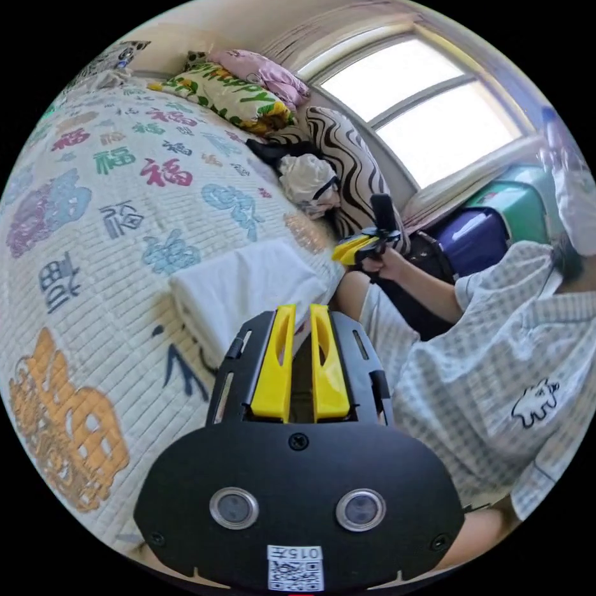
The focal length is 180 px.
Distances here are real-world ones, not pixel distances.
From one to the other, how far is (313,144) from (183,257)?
897mm

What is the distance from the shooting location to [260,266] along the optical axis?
316mm

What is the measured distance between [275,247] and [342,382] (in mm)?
344

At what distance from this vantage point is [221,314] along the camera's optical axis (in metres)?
0.225

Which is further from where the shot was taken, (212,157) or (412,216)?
(412,216)

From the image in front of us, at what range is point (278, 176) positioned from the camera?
60.9 centimetres

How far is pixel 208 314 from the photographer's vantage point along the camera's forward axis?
8.34 inches

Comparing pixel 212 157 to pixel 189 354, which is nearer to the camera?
pixel 189 354

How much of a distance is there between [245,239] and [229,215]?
0.064m

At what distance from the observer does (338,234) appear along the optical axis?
73.5 cm

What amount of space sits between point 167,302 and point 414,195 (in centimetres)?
130.9

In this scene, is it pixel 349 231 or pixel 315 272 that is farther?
pixel 349 231

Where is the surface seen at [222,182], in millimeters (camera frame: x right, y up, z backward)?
(-180, 271, -350)

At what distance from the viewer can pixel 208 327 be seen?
0.664 feet

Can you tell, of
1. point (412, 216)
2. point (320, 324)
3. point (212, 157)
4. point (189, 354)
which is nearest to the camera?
point (320, 324)

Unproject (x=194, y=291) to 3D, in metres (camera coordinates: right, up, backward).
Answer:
(-0.130, 0.008, -0.204)

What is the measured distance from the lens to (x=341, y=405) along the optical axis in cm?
6.0

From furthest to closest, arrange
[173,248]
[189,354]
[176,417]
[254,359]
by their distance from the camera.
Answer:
1. [173,248]
2. [189,354]
3. [176,417]
4. [254,359]

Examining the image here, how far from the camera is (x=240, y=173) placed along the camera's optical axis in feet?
1.397

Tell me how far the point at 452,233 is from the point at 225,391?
993mm

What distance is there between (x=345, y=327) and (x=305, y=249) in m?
0.403

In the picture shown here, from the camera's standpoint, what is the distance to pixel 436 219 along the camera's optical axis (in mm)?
740

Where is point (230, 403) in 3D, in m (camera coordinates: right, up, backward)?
(-0.027, -0.041, -0.061)
